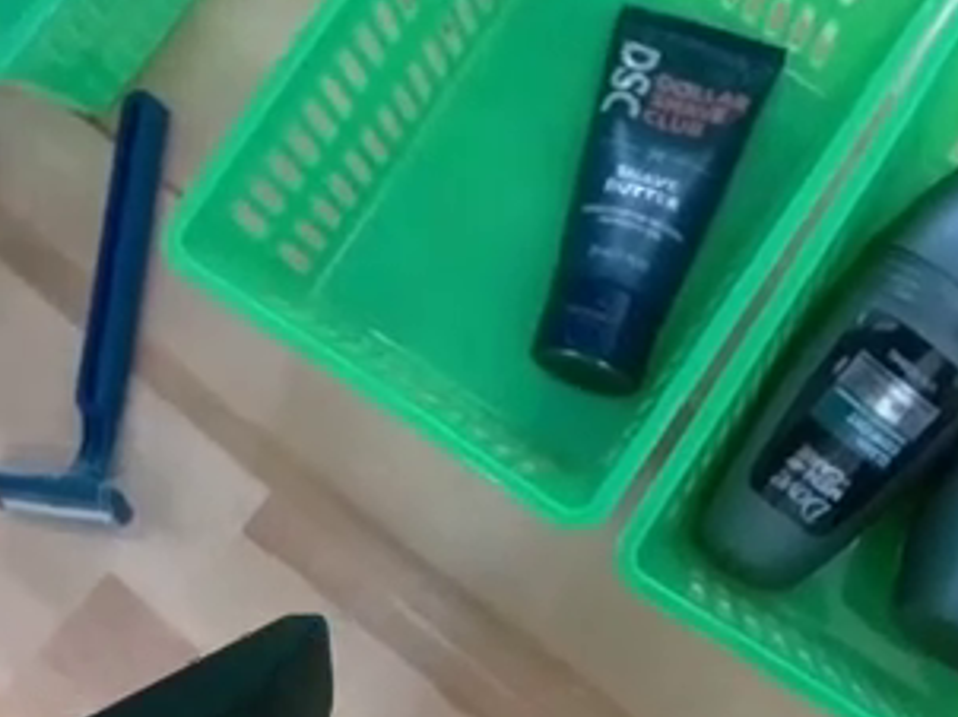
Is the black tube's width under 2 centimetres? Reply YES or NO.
NO.
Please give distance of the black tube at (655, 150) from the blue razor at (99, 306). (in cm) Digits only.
14.9
